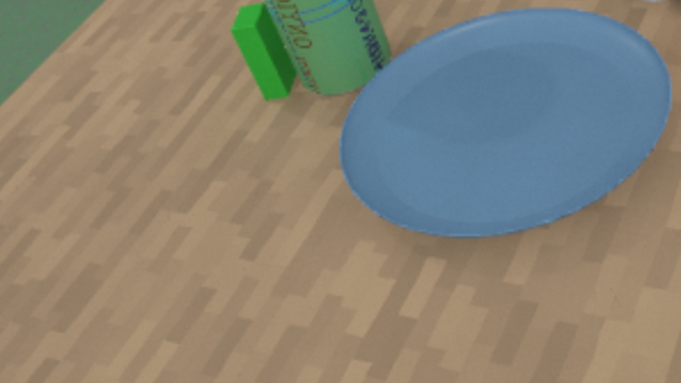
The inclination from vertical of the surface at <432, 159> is 90°.
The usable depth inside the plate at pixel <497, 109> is 0.5 inches.
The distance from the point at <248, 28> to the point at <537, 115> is 8.7 inches.
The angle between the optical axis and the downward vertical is 50°.
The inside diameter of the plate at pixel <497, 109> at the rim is 8.5 inches.
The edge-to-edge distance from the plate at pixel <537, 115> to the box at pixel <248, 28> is 3.0 inches.
